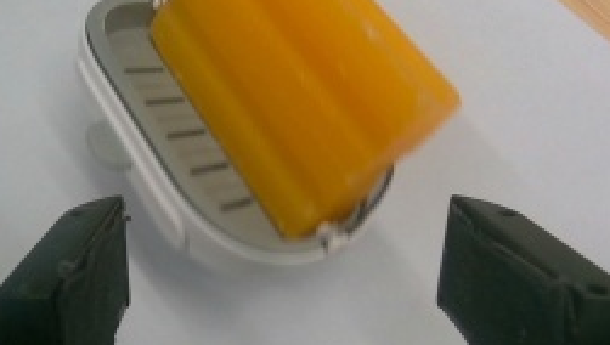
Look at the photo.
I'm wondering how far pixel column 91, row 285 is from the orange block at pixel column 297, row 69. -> 11.9 centimetres
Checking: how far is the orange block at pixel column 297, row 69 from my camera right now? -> 17.9 centimetres
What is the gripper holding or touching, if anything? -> The gripper isn't holding anything; its two fingers are open and apart.
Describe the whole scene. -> A ridged orange block sits tilted in a pale, rounded tray with slots in its base. The tray is on a white surface, with a bit of wood-colored surface showing in the top right corner. Two dark gripper fingers reach in from the lower left and lower right.
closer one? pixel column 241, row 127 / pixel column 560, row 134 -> pixel column 241, row 127
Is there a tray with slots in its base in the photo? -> Yes, there is a pale tray with a row of slots in its base.
